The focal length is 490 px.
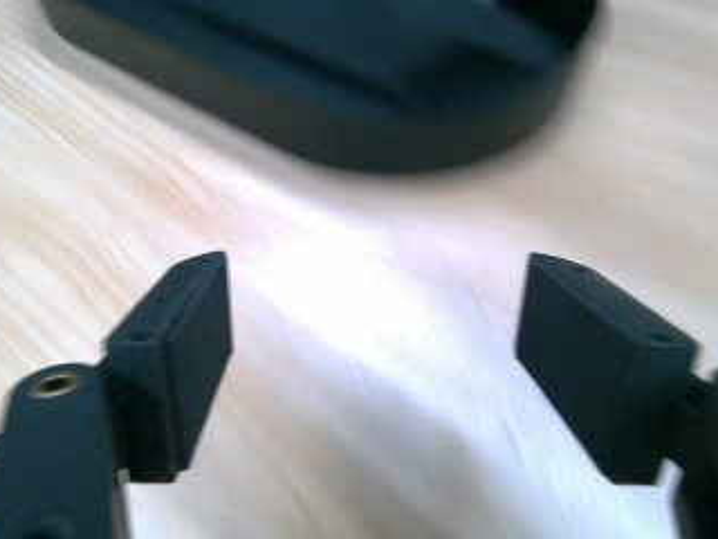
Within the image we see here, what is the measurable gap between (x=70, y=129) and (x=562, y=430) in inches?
8.51

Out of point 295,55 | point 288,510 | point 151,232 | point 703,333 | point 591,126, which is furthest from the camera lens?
point 295,55

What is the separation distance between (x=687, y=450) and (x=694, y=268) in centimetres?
11.1

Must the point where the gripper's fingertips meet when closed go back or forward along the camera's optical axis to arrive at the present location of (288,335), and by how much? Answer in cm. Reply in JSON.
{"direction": "forward", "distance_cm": 3.4}

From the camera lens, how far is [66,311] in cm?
15.2

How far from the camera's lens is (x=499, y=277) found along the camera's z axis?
0.16 metres

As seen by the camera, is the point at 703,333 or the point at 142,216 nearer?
the point at 703,333

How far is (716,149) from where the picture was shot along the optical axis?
0.19 meters

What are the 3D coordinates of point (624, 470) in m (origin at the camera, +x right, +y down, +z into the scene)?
(0.040, 0.030, 0.075)

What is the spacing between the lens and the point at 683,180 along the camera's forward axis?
0.588 feet

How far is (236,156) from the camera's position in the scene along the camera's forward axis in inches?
7.49

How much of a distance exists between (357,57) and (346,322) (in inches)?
5.30

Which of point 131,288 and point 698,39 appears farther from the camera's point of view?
point 698,39

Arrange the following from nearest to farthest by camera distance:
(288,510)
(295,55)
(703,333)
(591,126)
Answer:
(288,510) < (703,333) < (591,126) < (295,55)

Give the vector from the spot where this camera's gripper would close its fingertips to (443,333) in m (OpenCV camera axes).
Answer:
(0.021, 0.013, 0.034)

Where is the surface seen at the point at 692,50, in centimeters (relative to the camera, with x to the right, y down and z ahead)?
(14.8, -9.8, 22.3)

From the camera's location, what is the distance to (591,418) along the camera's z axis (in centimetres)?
8.0

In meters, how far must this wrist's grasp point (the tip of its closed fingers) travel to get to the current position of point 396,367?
0.04

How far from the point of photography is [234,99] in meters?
0.18

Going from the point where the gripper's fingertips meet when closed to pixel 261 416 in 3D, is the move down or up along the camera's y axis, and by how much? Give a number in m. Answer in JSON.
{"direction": "down", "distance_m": 0.034}

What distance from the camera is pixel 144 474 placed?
71 millimetres

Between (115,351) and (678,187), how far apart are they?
18.9cm

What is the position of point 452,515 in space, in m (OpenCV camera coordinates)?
(0.022, 0.060, 0.119)

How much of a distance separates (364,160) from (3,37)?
0.22 metres

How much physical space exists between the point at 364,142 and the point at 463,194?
0.133 ft

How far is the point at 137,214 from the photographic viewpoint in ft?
0.57

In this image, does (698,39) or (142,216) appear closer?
(142,216)
